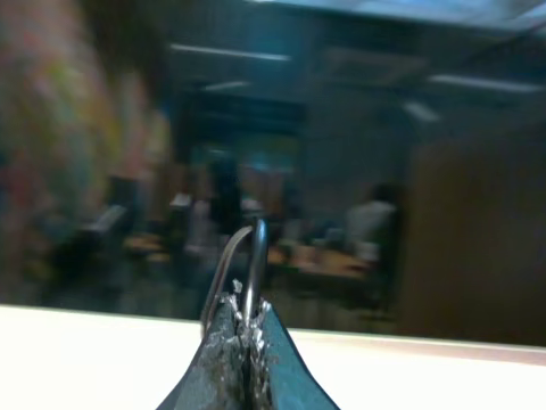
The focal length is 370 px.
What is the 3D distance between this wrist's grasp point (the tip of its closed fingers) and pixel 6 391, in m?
0.484

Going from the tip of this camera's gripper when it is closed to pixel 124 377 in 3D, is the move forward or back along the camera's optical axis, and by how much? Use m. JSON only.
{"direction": "forward", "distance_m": 0.342}

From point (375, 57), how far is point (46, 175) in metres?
1.784

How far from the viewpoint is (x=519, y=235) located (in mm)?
1811

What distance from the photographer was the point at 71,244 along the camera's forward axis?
172.5cm

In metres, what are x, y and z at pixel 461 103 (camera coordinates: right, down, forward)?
(0.952, -0.520, 1.963)

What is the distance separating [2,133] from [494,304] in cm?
248.5

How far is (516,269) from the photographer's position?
1.801 meters

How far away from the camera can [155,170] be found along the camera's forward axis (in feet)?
6.003

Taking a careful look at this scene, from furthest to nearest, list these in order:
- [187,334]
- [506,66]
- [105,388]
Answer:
[506,66]
[187,334]
[105,388]

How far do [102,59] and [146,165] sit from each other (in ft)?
1.920

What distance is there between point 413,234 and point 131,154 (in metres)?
1.453

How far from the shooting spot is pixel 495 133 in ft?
6.359

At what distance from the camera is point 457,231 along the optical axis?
6.060ft

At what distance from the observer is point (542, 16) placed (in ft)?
6.287

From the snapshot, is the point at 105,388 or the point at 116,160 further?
the point at 116,160

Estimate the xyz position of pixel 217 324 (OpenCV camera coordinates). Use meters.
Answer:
(-0.013, 0.028, 0.087)

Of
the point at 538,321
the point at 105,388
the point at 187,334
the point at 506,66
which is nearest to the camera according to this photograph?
the point at 105,388

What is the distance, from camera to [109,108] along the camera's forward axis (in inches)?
70.58

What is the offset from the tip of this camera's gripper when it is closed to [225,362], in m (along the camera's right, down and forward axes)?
(0.000, -0.004, -0.025)

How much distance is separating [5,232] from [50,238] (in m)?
0.219

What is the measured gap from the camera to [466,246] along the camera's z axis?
6.025ft

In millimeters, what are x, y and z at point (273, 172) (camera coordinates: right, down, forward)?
(-2, -168, 1920)

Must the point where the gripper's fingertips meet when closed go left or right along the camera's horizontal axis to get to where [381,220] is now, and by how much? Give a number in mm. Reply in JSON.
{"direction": "right", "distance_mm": 555}

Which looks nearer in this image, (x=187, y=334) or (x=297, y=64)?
(x=187, y=334)

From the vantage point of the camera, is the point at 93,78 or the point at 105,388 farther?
the point at 93,78

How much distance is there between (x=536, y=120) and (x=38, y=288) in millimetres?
2570
